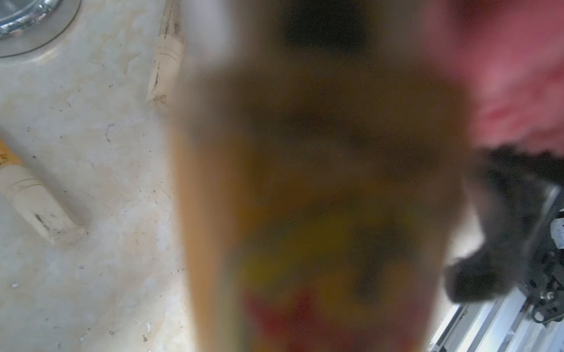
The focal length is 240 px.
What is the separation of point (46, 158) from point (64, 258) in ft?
0.26

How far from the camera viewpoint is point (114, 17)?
0.25 m

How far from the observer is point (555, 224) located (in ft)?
0.95

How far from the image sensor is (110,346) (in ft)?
0.59

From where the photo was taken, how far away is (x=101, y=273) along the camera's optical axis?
0.19 metres

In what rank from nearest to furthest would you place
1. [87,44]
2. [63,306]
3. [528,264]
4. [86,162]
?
[63,306], [86,162], [87,44], [528,264]

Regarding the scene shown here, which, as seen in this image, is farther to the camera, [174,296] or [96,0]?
[96,0]

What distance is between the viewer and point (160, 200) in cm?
21.5

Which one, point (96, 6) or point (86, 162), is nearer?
point (86, 162)

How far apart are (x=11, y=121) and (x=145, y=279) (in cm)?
16.5

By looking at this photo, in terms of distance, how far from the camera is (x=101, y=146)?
0.22 meters

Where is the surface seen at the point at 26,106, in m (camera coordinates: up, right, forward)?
(0.053, -0.214, 0.216)

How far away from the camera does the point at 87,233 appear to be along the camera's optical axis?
198 mm

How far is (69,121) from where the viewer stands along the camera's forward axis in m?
0.22

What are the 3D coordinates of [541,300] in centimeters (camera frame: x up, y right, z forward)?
(-13.4, 30.0, 25.9)

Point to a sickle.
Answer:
(315, 237)

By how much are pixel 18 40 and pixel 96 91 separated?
0.07 metres
